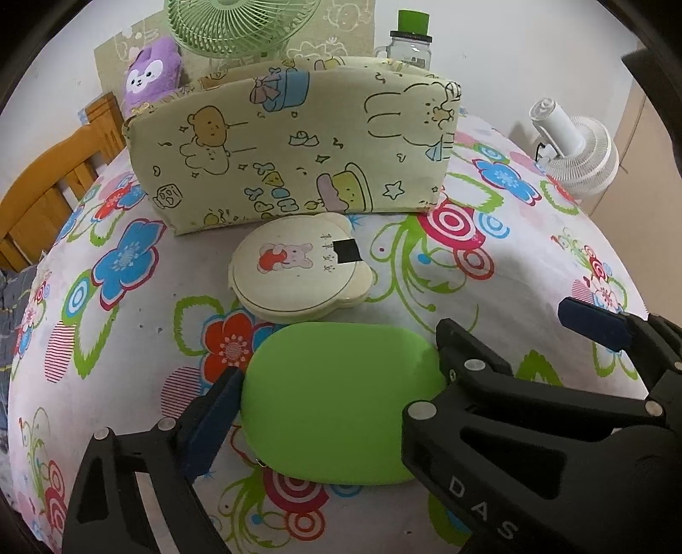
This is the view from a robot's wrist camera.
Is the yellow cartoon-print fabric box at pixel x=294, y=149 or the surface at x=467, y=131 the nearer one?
yellow cartoon-print fabric box at pixel x=294, y=149
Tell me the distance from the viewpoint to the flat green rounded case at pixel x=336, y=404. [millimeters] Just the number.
100
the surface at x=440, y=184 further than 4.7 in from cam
yes
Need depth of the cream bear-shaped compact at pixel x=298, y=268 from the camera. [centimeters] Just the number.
13.9
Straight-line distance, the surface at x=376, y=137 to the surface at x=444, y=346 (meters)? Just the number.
0.112
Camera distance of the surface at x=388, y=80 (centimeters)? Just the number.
9.3
